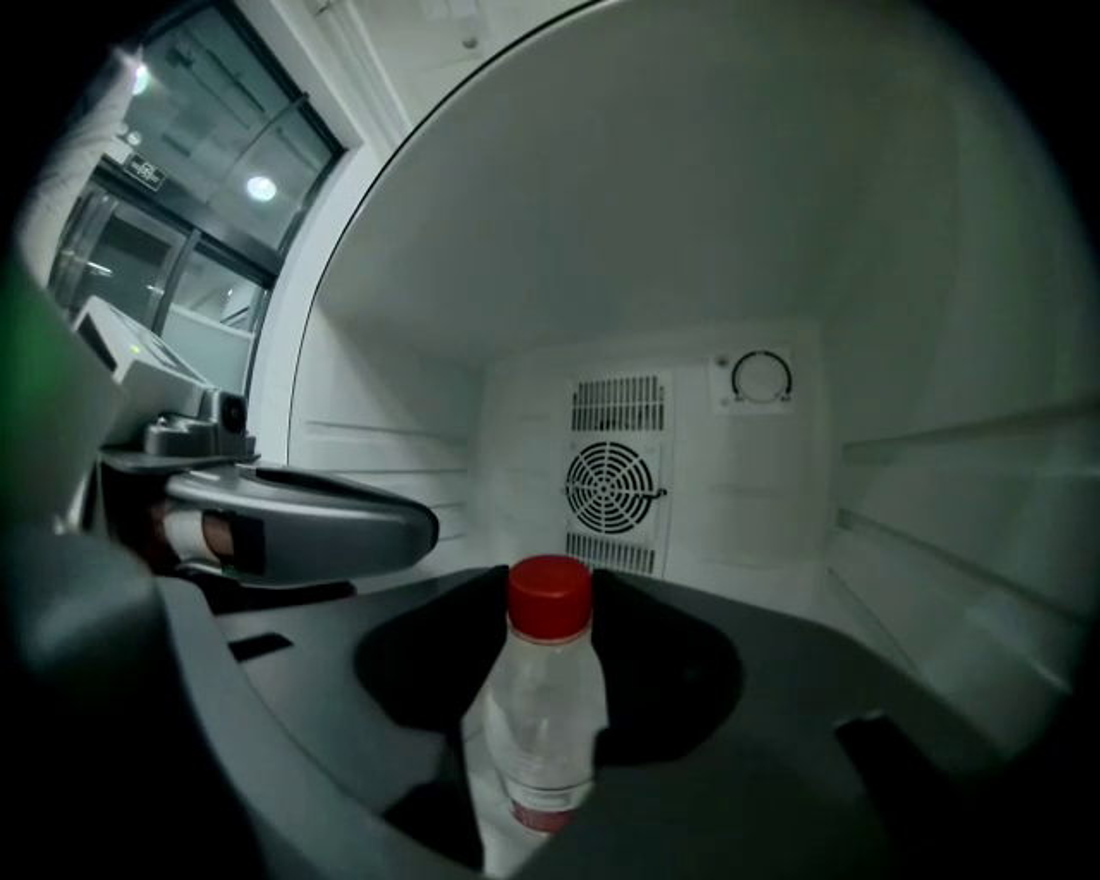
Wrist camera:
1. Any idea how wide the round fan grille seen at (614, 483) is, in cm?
8.2 cm
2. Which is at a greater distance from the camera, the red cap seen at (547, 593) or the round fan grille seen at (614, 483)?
the round fan grille
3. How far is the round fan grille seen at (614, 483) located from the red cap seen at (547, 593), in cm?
14.5 cm
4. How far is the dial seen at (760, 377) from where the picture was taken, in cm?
16.3 cm
